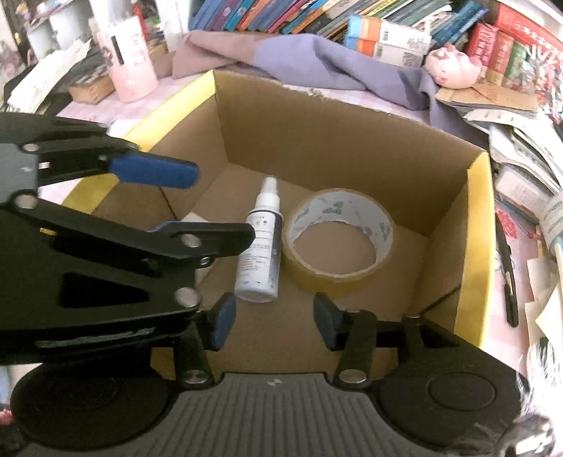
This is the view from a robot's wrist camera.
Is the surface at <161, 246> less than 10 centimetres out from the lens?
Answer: Yes.
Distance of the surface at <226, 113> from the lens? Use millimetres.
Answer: 240 millimetres.
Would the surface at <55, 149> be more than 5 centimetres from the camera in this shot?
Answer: Yes.
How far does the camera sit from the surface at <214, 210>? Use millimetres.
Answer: 268 millimetres.
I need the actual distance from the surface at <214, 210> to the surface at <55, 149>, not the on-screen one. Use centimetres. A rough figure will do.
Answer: 19 centimetres.
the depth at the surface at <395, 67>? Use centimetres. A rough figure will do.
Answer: 38 centimetres.
